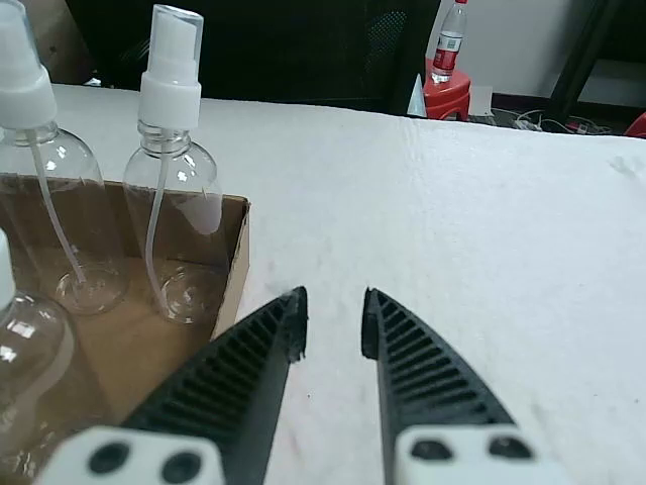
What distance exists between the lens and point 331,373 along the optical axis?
29.1cm

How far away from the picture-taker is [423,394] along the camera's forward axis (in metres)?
0.088

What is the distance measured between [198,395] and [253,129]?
44.2cm

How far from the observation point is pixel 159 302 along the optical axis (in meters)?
0.296

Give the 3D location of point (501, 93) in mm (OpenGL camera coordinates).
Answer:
(735, 644, -1972)

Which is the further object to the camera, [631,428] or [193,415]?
[631,428]

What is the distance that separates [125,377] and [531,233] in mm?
349

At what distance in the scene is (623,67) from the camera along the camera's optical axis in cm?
183.6

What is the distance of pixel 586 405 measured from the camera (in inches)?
11.30

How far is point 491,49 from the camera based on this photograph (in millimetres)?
1857

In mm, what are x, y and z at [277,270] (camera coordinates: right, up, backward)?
(-41, -21, -349)

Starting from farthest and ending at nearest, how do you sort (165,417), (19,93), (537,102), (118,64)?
(537,102) → (118,64) → (19,93) → (165,417)

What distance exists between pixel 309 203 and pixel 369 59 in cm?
32.9

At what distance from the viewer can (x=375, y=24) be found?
0.609m

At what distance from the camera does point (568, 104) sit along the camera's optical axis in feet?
6.147

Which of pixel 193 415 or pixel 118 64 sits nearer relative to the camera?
pixel 193 415

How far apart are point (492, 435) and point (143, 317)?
281mm

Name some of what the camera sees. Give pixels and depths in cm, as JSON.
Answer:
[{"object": "red stool", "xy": [450, 95], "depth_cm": 148.9}]
